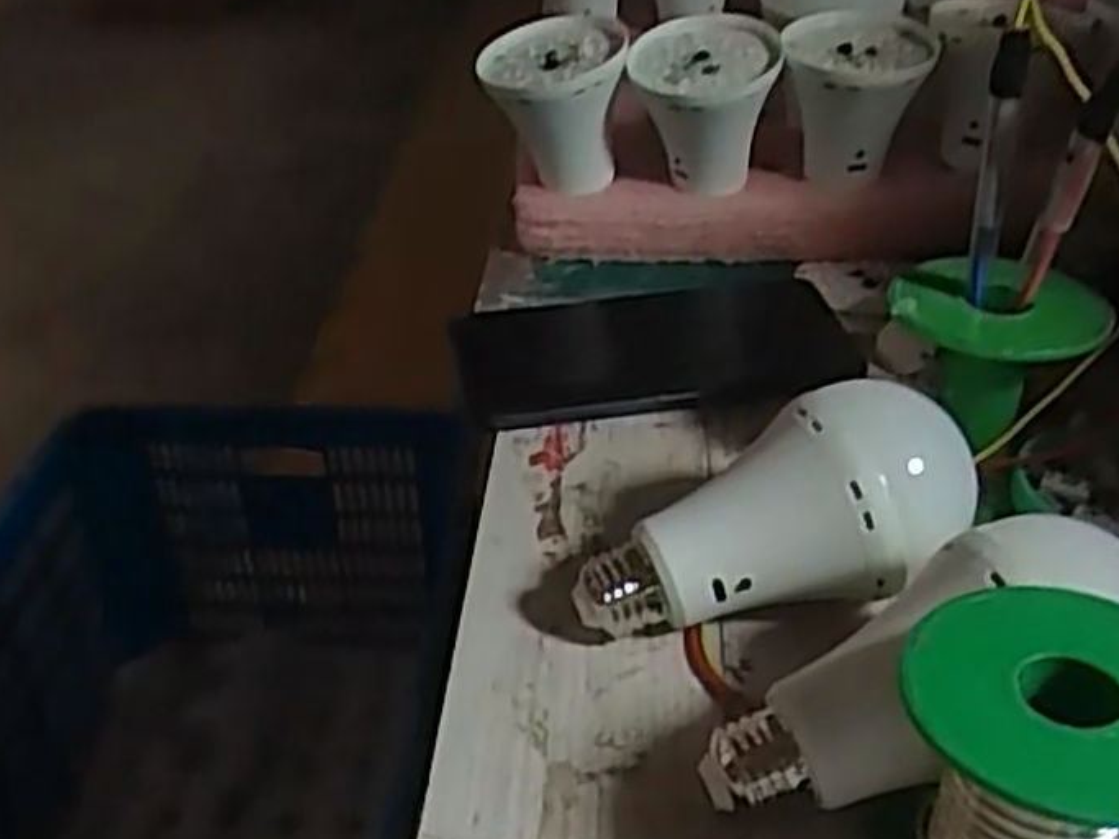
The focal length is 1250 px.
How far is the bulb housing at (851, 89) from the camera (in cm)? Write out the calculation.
Endpoints: (847, 10), (847, 189)
True size ≈ 7.9 cm
Apparent size = 189 − 10 = 179 px
Depth = focal length × true size / apparent size = 1250 × 7.9 / 179 = 55.2 cm
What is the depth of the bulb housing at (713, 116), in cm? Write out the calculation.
Endpoints: (704, 13), (704, 196)
True size ≈ 8.2 cm
Apparent size = 196 − 13 = 183 px
Depth = focal length × true size / apparent size = 1250 × 8.2 / 183 = 56.0 cm
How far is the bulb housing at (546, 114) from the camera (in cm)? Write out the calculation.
Endpoints: (562, 15), (562, 194)
True size ≈ 8.0 cm
Apparent size = 194 − 15 = 179 px
Depth = focal length × true size / apparent size = 1250 × 8.0 / 179 = 55.9 cm
